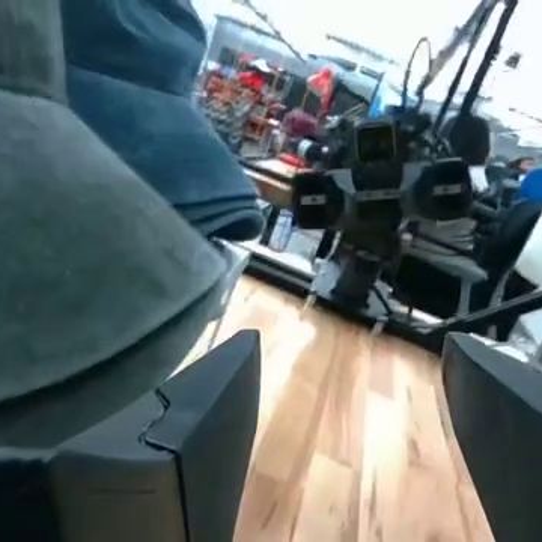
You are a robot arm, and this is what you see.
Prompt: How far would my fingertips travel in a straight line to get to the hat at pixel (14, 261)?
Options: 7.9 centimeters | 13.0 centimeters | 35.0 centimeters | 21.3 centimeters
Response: 7.9 centimeters

